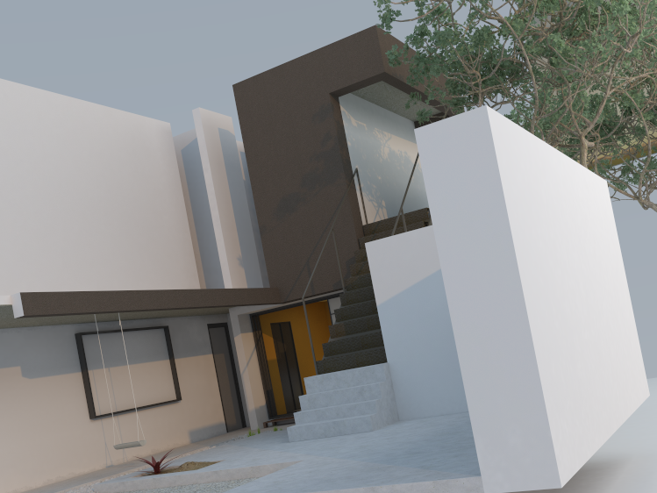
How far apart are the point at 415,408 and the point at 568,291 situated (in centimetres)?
396

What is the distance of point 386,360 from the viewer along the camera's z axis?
31.8 feet

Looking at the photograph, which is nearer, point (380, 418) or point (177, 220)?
point (380, 418)

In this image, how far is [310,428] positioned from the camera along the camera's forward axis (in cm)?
912

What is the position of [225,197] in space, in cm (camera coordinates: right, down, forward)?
(-185, -87, 1419)

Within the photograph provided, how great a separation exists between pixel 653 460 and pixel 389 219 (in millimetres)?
5652

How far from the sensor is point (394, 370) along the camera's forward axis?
9.44 meters

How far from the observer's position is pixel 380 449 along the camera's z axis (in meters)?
6.97

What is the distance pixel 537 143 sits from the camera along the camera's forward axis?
5.86m

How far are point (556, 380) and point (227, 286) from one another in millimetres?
9407

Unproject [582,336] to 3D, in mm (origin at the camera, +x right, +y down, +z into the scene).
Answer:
(1929, 681, 5832)

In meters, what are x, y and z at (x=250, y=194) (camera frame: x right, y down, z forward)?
(-1.63, -1.08, 16.45)

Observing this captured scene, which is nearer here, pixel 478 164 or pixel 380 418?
pixel 478 164

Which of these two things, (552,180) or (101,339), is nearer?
(552,180)

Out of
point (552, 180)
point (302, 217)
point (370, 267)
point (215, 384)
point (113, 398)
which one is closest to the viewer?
point (552, 180)

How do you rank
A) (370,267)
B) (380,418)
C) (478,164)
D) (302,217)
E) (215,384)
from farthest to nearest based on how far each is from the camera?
(215,384), (302,217), (370,267), (380,418), (478,164)

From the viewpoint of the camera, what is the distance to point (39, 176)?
1165cm

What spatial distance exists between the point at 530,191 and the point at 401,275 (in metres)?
4.18

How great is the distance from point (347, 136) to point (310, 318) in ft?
14.7

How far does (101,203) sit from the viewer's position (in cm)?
1259

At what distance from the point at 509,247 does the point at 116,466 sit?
27.5 feet

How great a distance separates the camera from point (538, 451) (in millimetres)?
4571

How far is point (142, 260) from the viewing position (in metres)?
13.1
